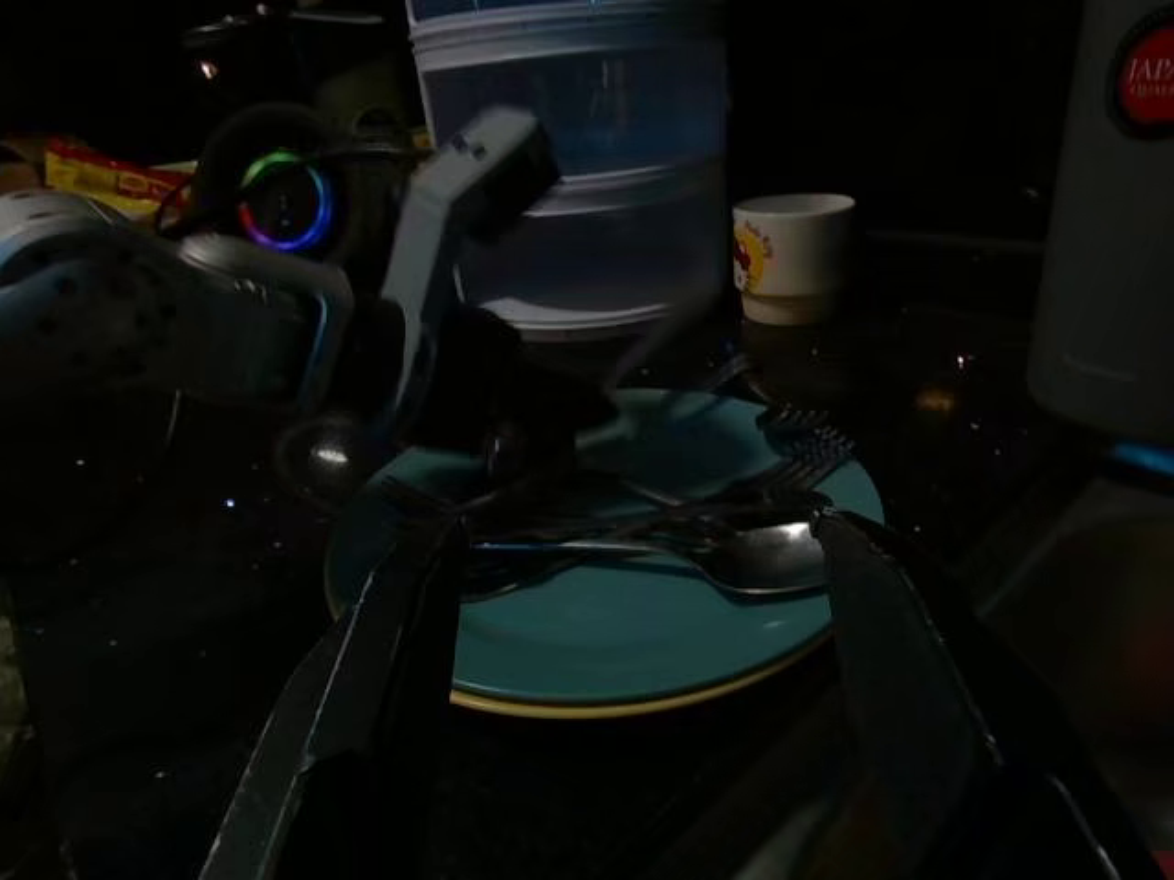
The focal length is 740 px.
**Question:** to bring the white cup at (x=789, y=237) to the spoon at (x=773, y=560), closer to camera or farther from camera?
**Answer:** Closer

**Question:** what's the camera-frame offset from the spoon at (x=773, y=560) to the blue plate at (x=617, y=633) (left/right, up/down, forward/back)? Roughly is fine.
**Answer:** 55 millimetres to the left, 24 millimetres down, 6 millimetres back

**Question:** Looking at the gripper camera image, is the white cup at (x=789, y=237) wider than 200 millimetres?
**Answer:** No

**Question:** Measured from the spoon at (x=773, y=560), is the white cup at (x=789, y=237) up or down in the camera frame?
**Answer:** Up

